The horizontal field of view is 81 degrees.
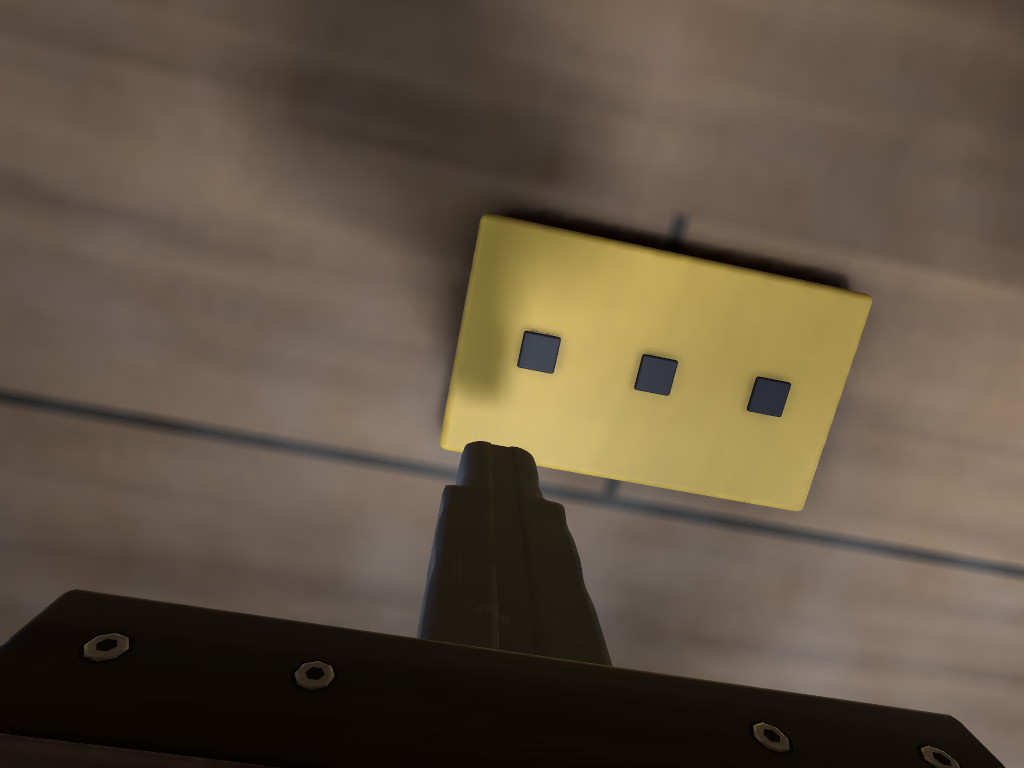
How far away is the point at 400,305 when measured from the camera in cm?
22.9

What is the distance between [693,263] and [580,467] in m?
0.087

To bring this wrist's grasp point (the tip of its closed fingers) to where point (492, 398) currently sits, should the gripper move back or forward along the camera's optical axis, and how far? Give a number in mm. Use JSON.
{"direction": "forward", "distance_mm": 41}

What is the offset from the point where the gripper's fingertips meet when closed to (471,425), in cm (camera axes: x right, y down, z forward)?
(-0.9, -1.4, 4.3)

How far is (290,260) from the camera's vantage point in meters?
0.223

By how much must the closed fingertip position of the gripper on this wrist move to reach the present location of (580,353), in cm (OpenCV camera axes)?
(3.1, -4.1, 3.8)

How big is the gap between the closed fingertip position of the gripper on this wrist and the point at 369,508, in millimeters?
87

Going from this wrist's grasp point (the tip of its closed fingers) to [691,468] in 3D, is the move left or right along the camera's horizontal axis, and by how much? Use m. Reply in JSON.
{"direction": "right", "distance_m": 0.077}

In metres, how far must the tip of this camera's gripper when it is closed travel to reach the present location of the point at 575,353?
0.063

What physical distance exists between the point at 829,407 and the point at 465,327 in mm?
144

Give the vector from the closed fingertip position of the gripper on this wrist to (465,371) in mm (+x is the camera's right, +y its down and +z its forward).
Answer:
(-11, -34, 38)

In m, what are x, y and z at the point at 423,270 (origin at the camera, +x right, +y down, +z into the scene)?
(-0.034, -0.043, 0.226)

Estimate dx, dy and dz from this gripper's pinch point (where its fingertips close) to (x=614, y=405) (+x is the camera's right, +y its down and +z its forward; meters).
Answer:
(0.045, -0.022, 0.043)

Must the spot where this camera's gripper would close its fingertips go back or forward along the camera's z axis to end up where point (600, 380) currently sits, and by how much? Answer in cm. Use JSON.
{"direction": "forward", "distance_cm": 4.1}

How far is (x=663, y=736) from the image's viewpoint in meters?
0.063

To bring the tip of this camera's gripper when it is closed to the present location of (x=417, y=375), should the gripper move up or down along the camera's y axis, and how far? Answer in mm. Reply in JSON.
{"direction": "up", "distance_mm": 33}

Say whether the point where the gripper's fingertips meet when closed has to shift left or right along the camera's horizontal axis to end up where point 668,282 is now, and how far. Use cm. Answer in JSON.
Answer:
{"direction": "right", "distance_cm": 6.3}

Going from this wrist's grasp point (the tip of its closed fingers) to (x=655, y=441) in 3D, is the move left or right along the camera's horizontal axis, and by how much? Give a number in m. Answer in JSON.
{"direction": "right", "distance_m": 0.062}

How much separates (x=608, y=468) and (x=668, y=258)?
82 millimetres

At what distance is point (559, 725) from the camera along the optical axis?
6.2cm
